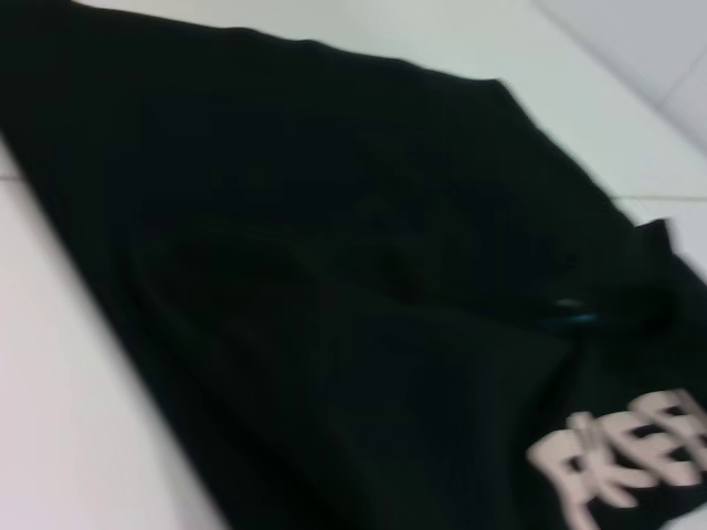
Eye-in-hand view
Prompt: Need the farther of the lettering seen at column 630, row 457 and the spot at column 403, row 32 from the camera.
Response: The spot at column 403, row 32.

